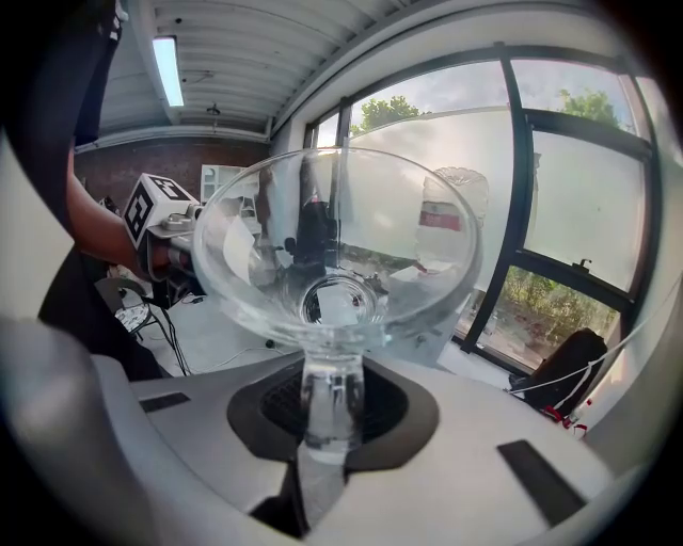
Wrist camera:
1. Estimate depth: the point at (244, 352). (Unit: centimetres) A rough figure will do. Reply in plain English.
Seen from the camera, the point at (244, 352) lies at a depth of 111 cm.
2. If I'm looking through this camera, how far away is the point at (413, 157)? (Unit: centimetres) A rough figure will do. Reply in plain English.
Relative to the camera, the point at (413, 157) sits at a depth of 110 cm.
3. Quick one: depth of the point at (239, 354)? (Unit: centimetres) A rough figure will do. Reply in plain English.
The z-distance from the camera to the point at (239, 354) is 107 cm.
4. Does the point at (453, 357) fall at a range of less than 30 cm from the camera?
No
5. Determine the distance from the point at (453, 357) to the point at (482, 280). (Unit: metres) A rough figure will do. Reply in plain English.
The 3D distance between the point at (453, 357) and the point at (482, 280) comes to 0.52 m.
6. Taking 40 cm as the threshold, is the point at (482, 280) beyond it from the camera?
Yes
